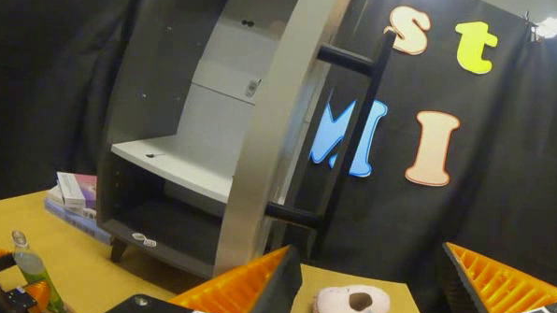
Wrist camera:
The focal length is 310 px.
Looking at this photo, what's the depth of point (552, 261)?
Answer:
It's about 485 mm away.
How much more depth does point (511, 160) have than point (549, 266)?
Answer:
Depth difference is 288 mm.
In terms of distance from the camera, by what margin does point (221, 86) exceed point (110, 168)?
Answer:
Something like 118 mm.
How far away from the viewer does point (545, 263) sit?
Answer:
The camera is 507 mm from point (545, 263).
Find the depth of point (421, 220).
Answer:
I'd say 953 mm.
